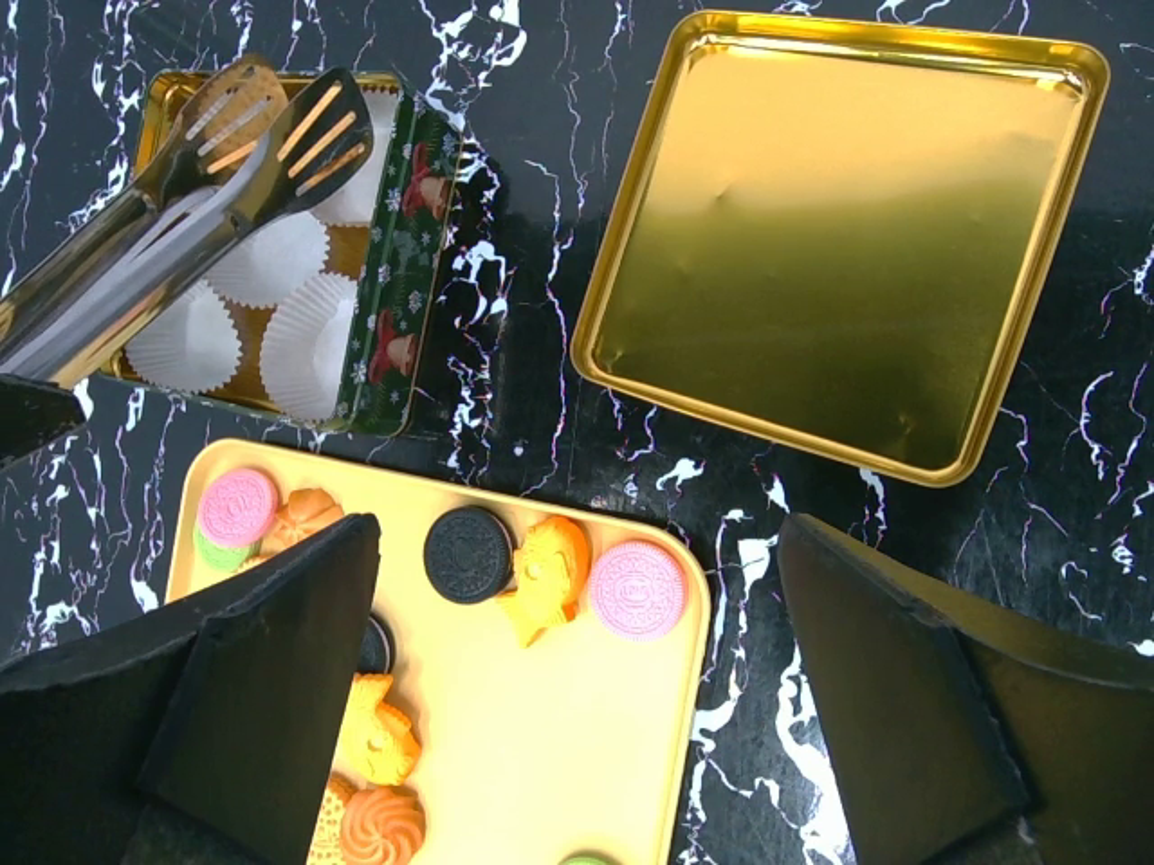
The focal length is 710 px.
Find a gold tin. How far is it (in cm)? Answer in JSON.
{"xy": [839, 211], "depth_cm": 29.8}
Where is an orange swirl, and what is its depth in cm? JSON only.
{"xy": [383, 828], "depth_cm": 33.6}
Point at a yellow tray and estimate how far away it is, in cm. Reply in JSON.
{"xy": [554, 739], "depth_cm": 32.7}
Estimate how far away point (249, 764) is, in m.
0.092
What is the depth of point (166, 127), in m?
0.386
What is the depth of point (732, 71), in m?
0.317
